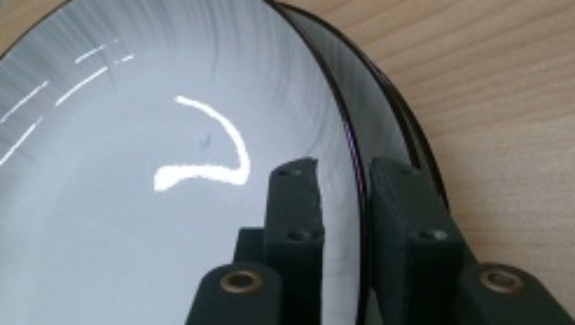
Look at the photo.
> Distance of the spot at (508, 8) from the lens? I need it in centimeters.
15.2 cm.
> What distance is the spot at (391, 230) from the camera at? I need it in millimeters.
78 mm.
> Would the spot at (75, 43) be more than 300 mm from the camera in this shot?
No.
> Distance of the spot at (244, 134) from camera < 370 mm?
Yes.
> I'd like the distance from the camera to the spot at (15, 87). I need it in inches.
7.2 in.
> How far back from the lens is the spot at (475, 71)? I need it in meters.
0.151 m.
